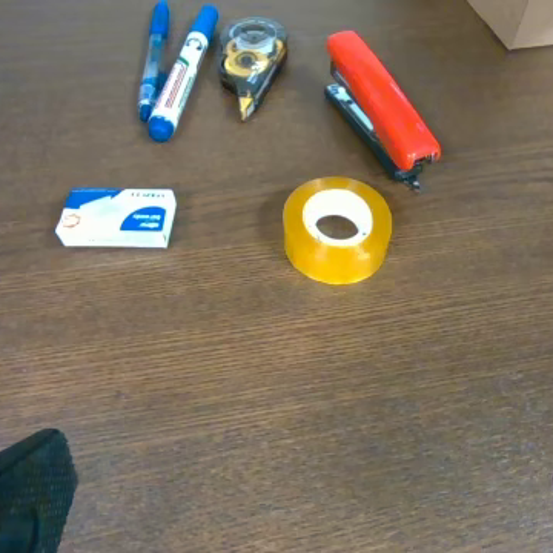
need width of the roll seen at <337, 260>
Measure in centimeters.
5.1 cm
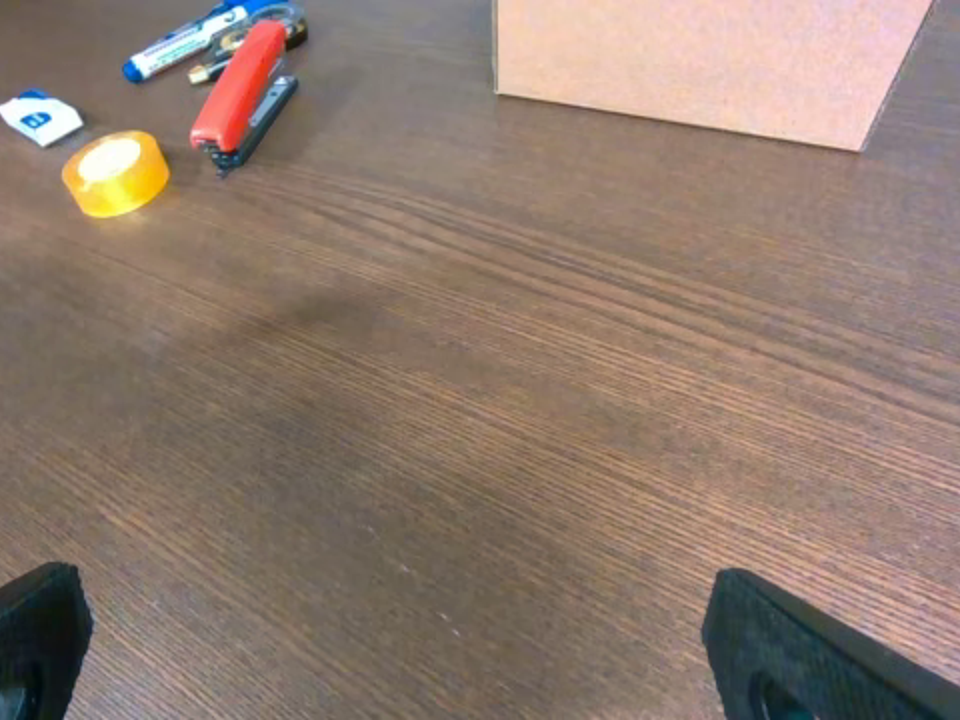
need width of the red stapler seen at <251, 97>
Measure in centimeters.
4.2 cm
